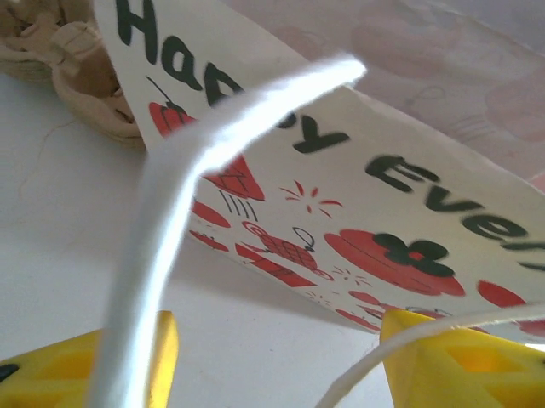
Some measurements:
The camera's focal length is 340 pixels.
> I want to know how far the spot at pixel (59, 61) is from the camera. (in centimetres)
That's 27.3 cm.
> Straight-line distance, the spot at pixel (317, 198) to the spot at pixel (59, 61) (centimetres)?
Somewhere around 27.0 cm.
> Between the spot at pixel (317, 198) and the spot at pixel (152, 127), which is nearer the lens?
It looks like the spot at pixel (317, 198) is nearer.
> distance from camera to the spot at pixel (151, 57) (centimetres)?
Roughly 10.8 cm from the viewpoint.
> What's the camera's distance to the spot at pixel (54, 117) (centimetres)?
That's 32.4 cm.
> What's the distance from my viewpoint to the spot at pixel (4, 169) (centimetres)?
I'd estimate 29.9 cm.
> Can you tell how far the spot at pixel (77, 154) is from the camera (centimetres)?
About 31.6 cm from the camera.
